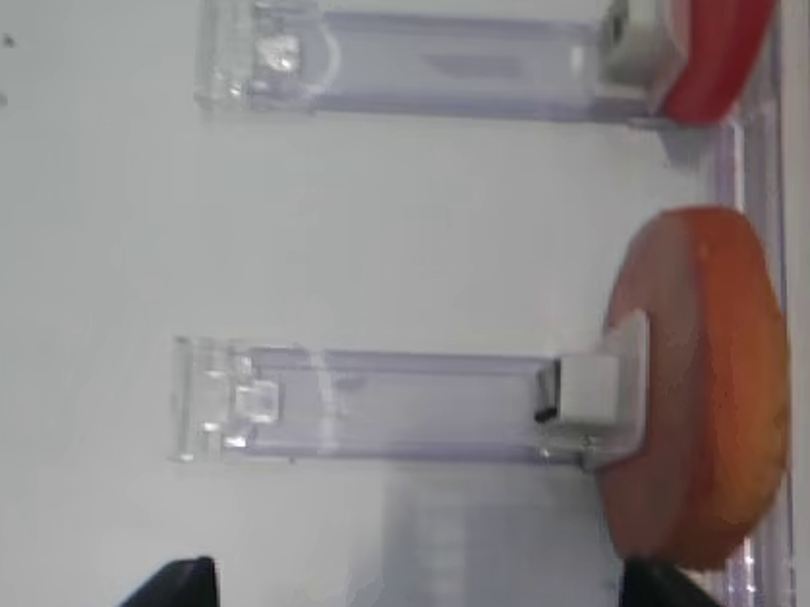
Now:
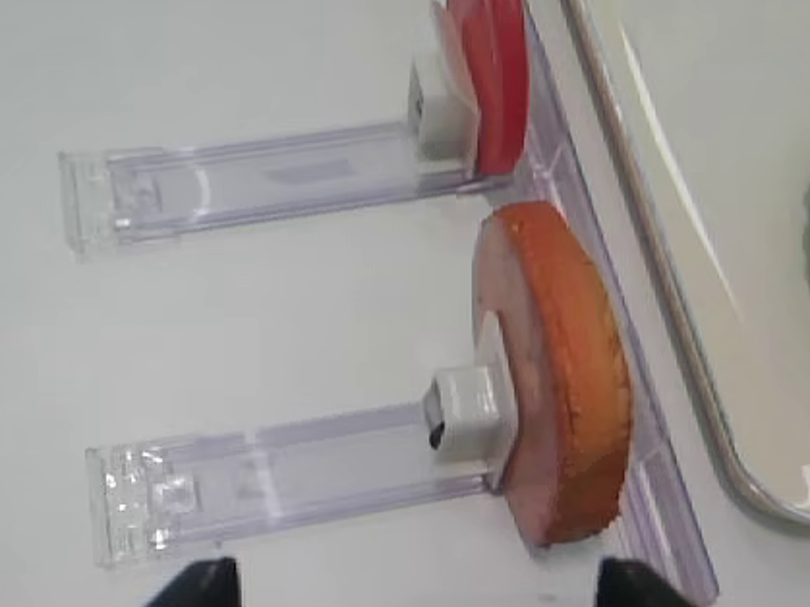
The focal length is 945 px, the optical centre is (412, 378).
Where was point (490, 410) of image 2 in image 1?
[613, 407]
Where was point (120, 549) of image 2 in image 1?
[194, 446]
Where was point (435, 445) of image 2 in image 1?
[540, 421]
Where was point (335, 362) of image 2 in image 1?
[452, 293]
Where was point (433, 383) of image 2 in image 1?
[555, 363]
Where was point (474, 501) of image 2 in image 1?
[560, 473]
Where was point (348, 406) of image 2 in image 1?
[456, 345]
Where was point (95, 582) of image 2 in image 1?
[169, 472]
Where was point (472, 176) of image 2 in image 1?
[654, 113]
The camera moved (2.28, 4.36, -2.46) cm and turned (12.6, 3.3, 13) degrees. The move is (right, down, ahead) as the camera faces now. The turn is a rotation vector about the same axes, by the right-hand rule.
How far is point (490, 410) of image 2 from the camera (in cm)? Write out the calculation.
Same point in image 1: (613, 407)
Lens distortion: small
With the camera's turn undone = (613, 407) rotated by (-12.6, -3.3, -13) degrees = (587, 575)
Parallax in y = 575 - 410 = 165 px
Pixels from centre = 575 - 378 = 197 px
Depth = (focal length · move down - pixels from centre · move ahead) / parallax = (945 · 4.36 - 197 · (-2.46)) / 165 = (4120.2 - (-484.62)) / 165 = 4604.82 / 165 = 27.9 cm
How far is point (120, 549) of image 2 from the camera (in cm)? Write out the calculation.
Same point in image 1: (194, 446)
Lens distortion: small
With the camera's turn undone = (194, 446) rotated by (-12.6, -3.3, -13) degrees = (171, 721)
Parallax in y = 721 - 549 = 172 px
Pixels from centre = 721 - 378 = 343 px
Depth = (focal length · move down - pixels from centre · move ahead) / parallax = (945 · 4.36 - 343 · (-2.46)) / 172 = (4120.2 - (-843.78)) / 172 = 4963.98 / 172 = 28.9 cm
